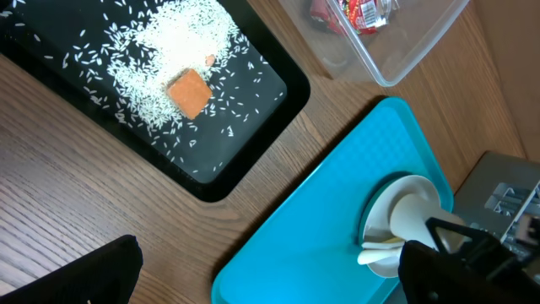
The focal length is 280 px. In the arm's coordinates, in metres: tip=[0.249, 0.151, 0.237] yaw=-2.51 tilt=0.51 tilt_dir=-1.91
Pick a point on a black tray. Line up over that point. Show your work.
Black tray: pixel (224, 155)
Where the gripper would land: (181, 146)
Offset right in the picture ≈ 0.049 m
Offset up in the picture ≈ -0.015 m
Picture right, in the arm's axes = (cos(yaw), sin(yaw)) = (cos(-2.51), sin(-2.51)) = (-0.807, -0.590)
Picture up, in the arm's axes = (-sin(yaw), cos(yaw)) = (0.590, -0.807)
Move = offset right × picture right + offset up × picture up = 0.049 × (-0.807, -0.590) + (-0.015) × (0.590, -0.807) = (-0.048, -0.017) m
Target = tip + move = (0.249, 0.151) + (-0.048, -0.017) = (0.201, 0.134) m
Length of the move = √((-0.048)² + (-0.017)²) = 0.051 m
Lined up before moving (within 0.02 m)? 0.051 ≥ 0.02, so no
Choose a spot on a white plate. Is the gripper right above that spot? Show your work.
White plate: pixel (413, 184)
Where the gripper would land: (181, 146)
Offset right in the picture ≈ 0.370 m
Offset up in the picture ≈ -0.085 m
Picture right, in the arm's axes = (cos(yaw), sin(yaw)) = (cos(-2.51), sin(-2.51)) = (-0.807, -0.590)
Picture up, in the arm's axes = (-sin(yaw), cos(yaw)) = (0.590, -0.807)
Move = offset right × picture right + offset up × picture up = 0.370 × (-0.807, -0.590) + (-0.085) × (0.590, -0.807) = (-0.349, -0.150) m
Target = tip + move = (0.249, 0.151) + (-0.349, -0.150) = (-0.100, 0.001) m
Length of the move = √((-0.349)² + (-0.150)²) = 0.380 m
Lined up (within 0.02 m)? 0.380 ≥ 0.02, so no
